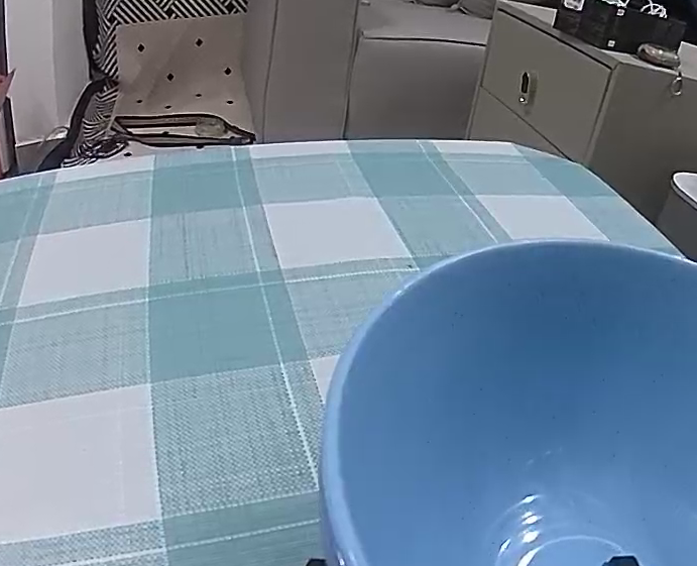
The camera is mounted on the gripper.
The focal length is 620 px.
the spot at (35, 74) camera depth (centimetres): 137.1
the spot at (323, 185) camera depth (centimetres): 43.1
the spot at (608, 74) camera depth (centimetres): 80.2
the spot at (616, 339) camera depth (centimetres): 18.6
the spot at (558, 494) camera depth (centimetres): 18.3
